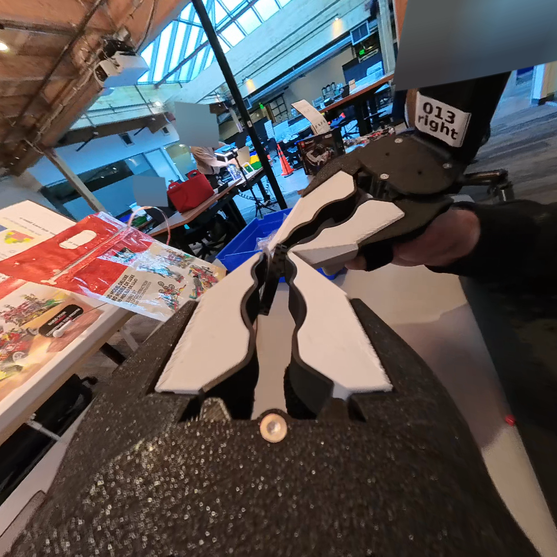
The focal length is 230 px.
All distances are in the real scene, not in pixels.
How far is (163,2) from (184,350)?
5.133 meters

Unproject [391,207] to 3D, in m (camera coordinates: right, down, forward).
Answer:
(0.077, -0.049, 0.160)

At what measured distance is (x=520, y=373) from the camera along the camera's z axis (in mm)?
219

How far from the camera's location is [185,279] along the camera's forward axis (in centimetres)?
44.2

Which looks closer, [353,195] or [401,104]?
[353,195]

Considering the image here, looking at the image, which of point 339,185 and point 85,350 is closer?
point 339,185

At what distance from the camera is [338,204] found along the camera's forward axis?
0.174 m

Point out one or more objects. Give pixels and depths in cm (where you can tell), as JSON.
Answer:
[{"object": "black pole", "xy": [238, 99], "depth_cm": 130.6}, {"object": "small black knobbly tyre", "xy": [269, 282]}, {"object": "blue bin", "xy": [250, 241], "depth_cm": 67.7}, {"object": "grey table", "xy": [407, 304], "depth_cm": 35.6}]

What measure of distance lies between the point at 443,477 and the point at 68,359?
387 mm

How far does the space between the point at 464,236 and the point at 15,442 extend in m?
1.583

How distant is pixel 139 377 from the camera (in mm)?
66

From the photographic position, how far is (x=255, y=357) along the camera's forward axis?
0.086 meters

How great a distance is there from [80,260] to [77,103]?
6.093 m

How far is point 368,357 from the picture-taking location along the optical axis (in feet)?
0.234

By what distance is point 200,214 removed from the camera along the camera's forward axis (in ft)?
7.941

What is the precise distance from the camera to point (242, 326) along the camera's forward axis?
0.083 meters

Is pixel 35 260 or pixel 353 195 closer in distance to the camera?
pixel 353 195

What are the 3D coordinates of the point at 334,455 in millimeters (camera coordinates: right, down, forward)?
(11, 36, 47)
